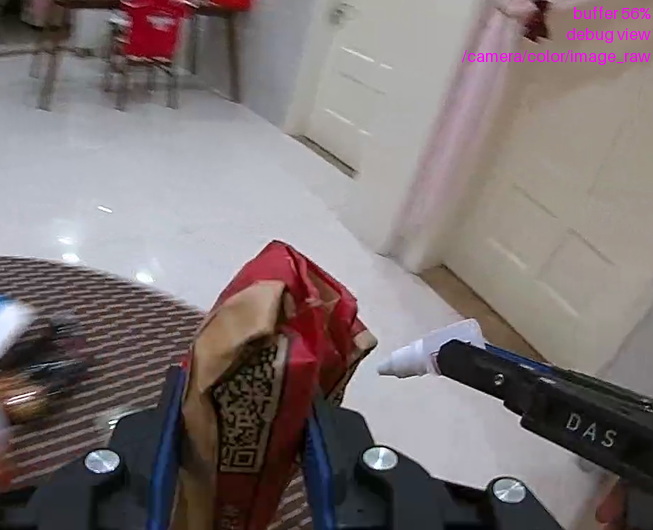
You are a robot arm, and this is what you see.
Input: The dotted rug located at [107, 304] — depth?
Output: 0.29 meters
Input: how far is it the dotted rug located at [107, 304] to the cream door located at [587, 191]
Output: 1.78 meters
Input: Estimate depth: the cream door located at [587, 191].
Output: 1.53 meters
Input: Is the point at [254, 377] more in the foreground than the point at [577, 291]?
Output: yes
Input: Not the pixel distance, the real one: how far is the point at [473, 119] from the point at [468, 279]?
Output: 0.79 meters
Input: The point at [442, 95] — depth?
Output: 1.57 meters
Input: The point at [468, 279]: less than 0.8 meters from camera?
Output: no
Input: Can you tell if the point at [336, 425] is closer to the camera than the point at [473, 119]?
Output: yes
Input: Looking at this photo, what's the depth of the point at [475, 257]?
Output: 1.99 meters
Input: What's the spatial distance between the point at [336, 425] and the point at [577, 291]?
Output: 1.88 meters
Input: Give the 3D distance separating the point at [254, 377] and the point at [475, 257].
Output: 2.04 meters
